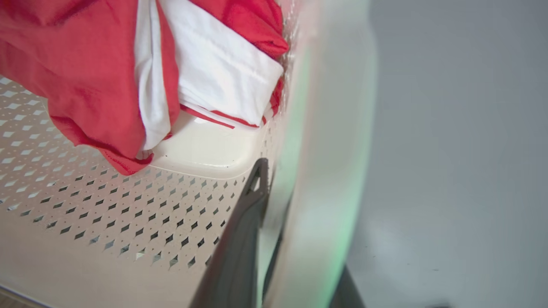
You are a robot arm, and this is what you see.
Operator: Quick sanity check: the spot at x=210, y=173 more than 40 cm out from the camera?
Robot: no
